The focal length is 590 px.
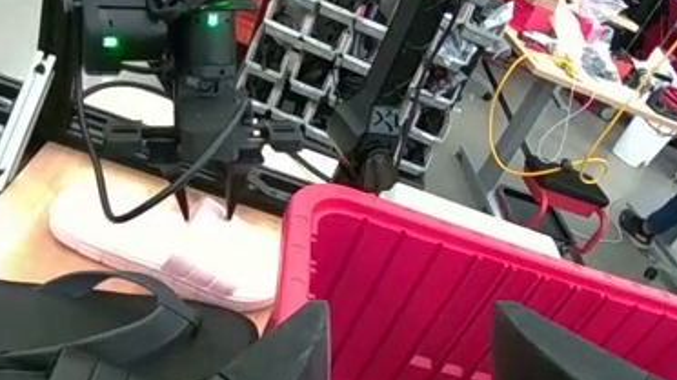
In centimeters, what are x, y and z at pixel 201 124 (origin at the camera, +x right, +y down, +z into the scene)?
(-11.7, -5.5, 51.0)

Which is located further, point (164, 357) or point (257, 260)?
point (257, 260)

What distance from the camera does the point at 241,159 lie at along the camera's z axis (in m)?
0.567

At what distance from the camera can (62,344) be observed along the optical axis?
0.454 metres

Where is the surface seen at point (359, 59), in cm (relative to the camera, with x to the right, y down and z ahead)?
(8.2, -49.9, 228.8)

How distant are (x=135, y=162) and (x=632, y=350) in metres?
0.572

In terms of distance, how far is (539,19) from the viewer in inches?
97.48

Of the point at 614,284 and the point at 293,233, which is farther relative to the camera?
the point at 614,284

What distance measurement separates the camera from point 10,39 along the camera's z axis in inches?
92.70

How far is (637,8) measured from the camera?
4210mm

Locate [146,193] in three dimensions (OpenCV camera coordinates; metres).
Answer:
(-0.220, 0.005, 0.683)

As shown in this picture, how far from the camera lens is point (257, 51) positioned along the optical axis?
234.5 centimetres

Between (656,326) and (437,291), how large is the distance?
208 mm

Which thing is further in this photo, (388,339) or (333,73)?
(333,73)

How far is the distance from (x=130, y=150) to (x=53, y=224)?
0.150 metres

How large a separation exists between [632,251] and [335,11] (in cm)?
195.2

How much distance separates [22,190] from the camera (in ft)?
2.008

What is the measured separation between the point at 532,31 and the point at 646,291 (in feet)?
6.997

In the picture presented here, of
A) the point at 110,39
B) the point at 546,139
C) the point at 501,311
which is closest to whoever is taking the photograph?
the point at 501,311

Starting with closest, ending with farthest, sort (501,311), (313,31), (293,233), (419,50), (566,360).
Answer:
(566,360) → (501,311) → (293,233) → (419,50) → (313,31)

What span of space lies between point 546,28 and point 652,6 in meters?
2.243

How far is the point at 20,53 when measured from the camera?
2299 mm

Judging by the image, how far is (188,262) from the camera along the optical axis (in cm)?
61.2
